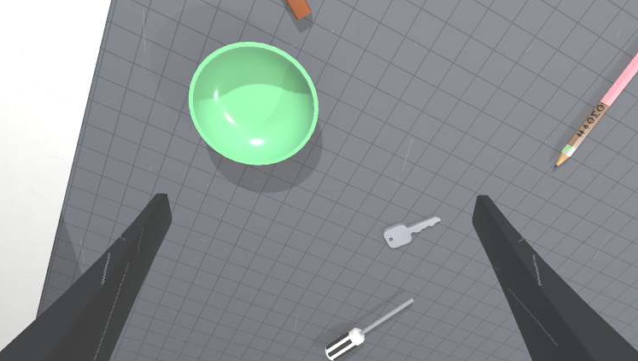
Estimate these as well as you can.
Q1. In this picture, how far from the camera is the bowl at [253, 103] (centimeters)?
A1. roughly 33.1 cm

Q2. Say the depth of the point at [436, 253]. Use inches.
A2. roughly 16.2 in

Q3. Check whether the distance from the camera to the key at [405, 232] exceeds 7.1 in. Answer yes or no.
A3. yes

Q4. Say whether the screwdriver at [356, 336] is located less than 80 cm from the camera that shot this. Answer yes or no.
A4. yes

